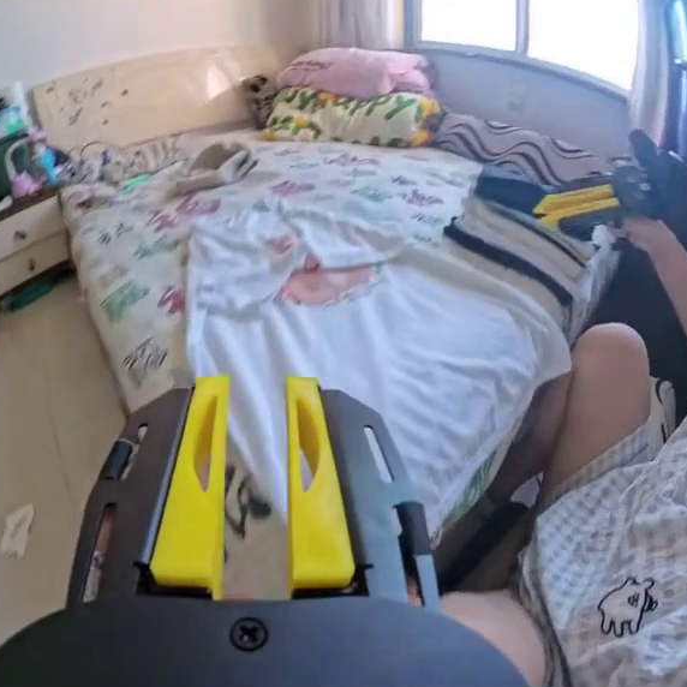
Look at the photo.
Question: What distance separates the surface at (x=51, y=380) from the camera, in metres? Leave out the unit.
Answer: 0.989

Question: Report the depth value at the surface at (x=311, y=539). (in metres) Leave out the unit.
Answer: 0.064

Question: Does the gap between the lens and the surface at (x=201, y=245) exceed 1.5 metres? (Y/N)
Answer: N

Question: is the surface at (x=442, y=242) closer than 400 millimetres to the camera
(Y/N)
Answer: N

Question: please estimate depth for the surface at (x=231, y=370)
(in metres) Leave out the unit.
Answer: 0.409

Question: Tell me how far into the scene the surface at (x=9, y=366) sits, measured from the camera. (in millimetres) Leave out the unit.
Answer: 999

